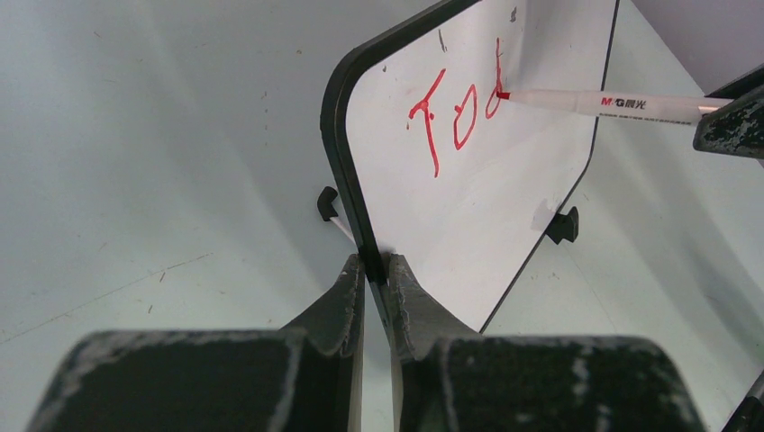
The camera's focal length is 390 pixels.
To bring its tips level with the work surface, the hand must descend 4.9 inches.
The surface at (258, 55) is 0.0 inches above the work surface.
